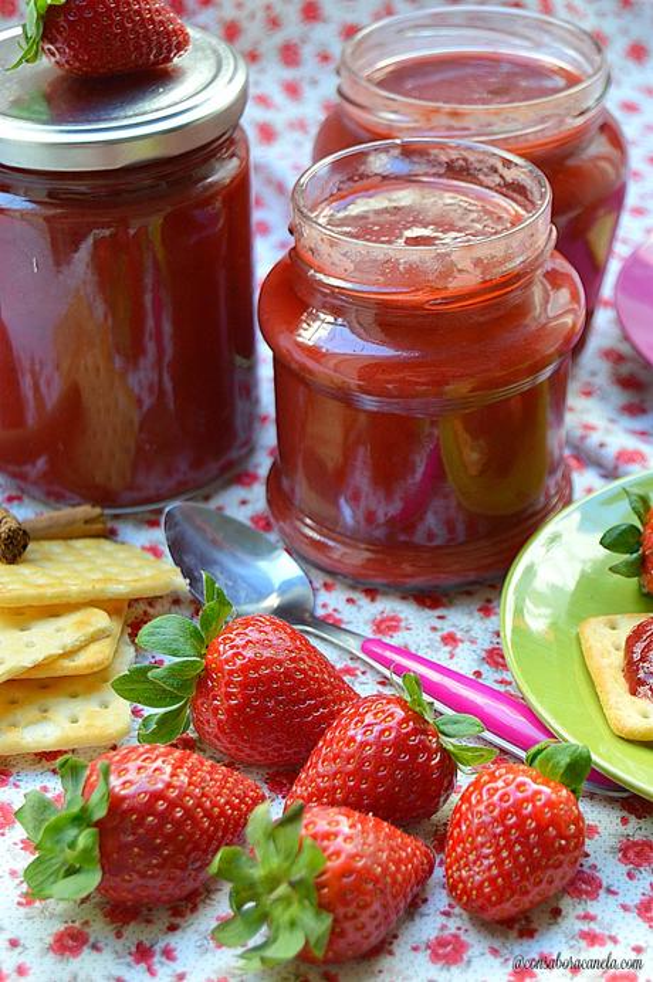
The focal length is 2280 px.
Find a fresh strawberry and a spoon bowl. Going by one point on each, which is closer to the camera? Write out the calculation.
Fresh strawberry: pixel (135, 826), depth ≈ 44.7 cm
Spoon bowl: pixel (236, 562), depth ≈ 55.3 cm
Depths: 44.7 < 55.3
Closer to the camera: fresh strawberry
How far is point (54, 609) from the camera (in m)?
0.53
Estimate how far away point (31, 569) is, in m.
0.54
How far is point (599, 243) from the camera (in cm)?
60.3
